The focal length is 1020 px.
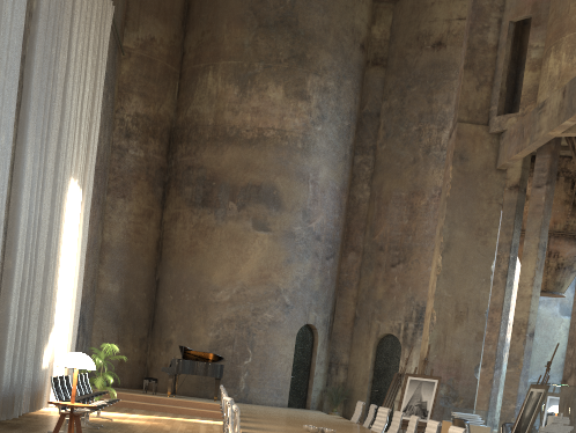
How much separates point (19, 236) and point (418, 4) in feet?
54.8

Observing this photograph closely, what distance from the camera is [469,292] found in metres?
20.4

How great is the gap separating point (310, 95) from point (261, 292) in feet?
17.0

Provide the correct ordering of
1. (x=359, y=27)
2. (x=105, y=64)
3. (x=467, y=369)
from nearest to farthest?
(x=467, y=369) < (x=105, y=64) < (x=359, y=27)

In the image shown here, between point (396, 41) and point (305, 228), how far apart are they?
587 centimetres

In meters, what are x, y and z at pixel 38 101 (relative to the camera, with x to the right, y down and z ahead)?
(-3.75, -1.70, 15.85)

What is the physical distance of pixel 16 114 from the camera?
49.4 feet

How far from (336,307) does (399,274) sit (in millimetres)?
2184

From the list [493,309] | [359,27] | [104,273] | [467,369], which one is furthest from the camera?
[359,27]

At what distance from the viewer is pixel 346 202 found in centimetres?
2869

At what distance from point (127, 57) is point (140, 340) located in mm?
7292

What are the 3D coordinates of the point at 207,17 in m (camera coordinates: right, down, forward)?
(-2.13, -5.04, 28.22)

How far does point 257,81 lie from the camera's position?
2732 cm

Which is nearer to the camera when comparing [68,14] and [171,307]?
[68,14]

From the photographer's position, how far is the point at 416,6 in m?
28.9

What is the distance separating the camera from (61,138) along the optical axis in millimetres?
17823

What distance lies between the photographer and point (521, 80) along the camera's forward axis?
22294 mm

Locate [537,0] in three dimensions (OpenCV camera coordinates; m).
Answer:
(4.59, -3.87, 20.50)

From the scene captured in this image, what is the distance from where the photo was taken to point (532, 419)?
157 ft

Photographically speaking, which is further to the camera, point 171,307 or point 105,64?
point 171,307

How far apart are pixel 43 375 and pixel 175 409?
6.07 m

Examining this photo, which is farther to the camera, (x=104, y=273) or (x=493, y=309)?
(x=104, y=273)

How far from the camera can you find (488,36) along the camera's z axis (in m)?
21.2
